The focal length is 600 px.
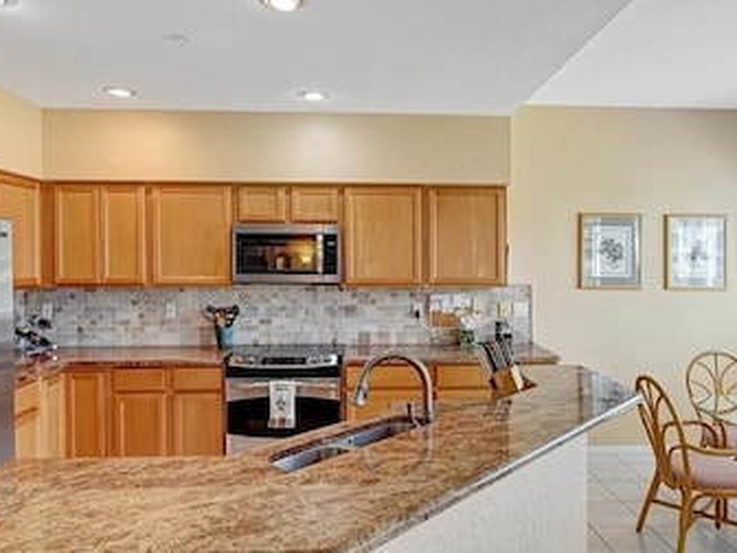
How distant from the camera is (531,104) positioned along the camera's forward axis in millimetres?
4567

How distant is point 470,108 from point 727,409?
2.37m

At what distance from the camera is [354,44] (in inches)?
108

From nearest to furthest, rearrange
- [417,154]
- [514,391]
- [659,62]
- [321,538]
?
[321,538] < [514,391] < [659,62] < [417,154]

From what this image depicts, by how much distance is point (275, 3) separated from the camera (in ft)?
7.47

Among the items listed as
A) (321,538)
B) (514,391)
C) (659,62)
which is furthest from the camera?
(659,62)

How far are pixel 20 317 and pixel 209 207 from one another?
154 cm

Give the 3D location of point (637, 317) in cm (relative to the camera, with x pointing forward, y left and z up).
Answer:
(462, -212, -31)

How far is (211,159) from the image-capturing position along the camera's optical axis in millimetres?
4160

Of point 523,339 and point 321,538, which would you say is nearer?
point 321,538

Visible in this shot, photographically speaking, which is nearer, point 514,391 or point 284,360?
point 514,391

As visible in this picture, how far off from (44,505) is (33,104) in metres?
3.48

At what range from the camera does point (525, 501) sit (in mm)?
1873

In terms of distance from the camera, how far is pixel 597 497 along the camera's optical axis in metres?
3.90

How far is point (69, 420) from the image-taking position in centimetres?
392

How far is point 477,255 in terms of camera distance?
14.0 feet

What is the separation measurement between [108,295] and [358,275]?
1.87m

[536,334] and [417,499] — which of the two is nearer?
[417,499]

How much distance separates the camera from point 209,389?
12.9ft

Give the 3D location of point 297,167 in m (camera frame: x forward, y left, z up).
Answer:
(4.18, 0.49, 0.77)

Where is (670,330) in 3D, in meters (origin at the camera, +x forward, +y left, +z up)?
(4.61, -2.38, -0.41)

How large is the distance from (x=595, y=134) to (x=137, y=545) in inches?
174

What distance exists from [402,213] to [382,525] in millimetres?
3200
